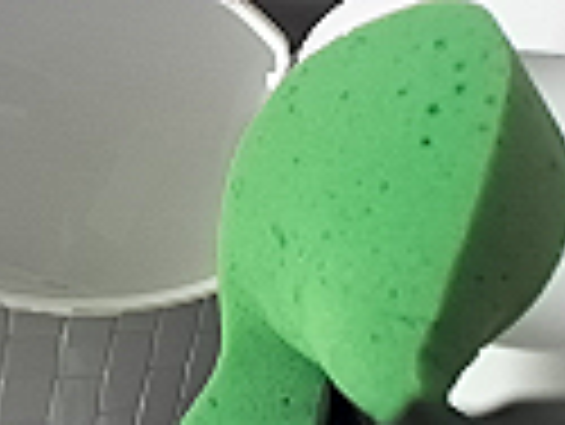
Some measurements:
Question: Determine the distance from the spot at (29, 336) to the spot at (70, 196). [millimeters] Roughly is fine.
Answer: 369 mm

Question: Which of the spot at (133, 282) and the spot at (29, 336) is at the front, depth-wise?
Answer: the spot at (133, 282)

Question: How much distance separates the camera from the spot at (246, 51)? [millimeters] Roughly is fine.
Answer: 448 mm

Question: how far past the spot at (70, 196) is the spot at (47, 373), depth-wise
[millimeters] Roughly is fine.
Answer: 253 mm

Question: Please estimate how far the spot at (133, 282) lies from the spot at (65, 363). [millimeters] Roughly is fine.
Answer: 398 mm

